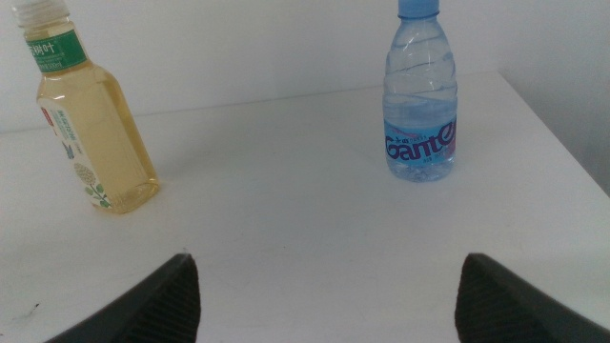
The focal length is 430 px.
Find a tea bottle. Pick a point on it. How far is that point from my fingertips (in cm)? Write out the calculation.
Where the fingertips would meet: pixel (325, 289), depth ≈ 11.9 cm
Tea bottle: pixel (91, 134), depth ≈ 38.7 cm
Ahead = object depth - fingertip depth = 38.7 - 11.9 = 26.8 cm
Right of the fingertips ≈ -19.3 cm
Down from the fingertips ≈ -6.7 cm
Total distance = √(ahead² + right² + down²) = √(26.8² + (-19.3)² + (-6.7)²) = 33.7 cm
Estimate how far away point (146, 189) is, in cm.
44.4
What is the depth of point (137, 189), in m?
0.44
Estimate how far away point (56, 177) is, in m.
0.53
